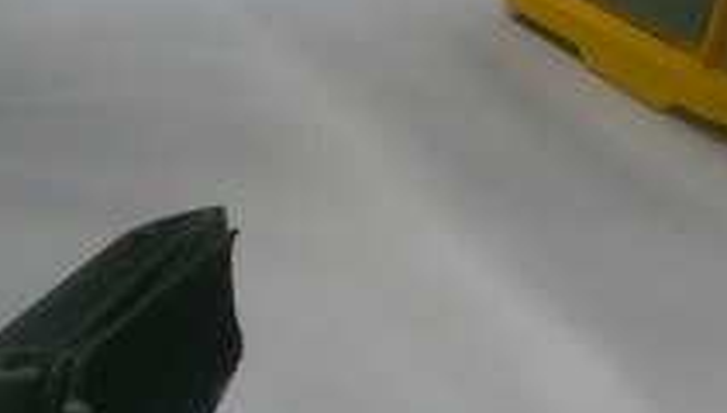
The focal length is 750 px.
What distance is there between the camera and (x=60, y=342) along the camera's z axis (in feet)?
0.228

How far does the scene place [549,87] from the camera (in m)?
0.342

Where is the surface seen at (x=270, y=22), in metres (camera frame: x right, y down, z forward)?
(-0.046, -0.096, 0.400)

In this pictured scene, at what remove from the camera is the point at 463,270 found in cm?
24.4

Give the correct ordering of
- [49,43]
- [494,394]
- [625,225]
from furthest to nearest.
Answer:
1. [49,43]
2. [625,225]
3. [494,394]

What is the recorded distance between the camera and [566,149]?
0.987 ft

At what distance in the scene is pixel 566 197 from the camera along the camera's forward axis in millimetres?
274

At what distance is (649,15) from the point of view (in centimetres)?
32.8

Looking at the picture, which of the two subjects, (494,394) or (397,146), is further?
(397,146)

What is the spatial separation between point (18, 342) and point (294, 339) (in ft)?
0.508

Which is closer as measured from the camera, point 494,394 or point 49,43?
point 494,394

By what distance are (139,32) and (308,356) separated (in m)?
0.236

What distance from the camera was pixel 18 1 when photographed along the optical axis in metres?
0.423

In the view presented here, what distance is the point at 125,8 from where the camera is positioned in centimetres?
41.5

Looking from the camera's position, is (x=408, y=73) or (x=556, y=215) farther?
(x=408, y=73)

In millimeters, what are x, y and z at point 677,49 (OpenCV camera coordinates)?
(140, -70, 317)

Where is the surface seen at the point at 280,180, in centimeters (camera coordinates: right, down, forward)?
(-2.9, -1.0, 28.7)

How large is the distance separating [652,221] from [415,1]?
0.712 feet

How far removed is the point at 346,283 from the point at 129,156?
111 mm

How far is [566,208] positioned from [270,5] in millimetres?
224

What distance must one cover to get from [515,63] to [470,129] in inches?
2.70

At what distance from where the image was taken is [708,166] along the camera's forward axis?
288 mm

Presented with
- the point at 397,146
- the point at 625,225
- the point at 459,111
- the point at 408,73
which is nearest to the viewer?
the point at 625,225
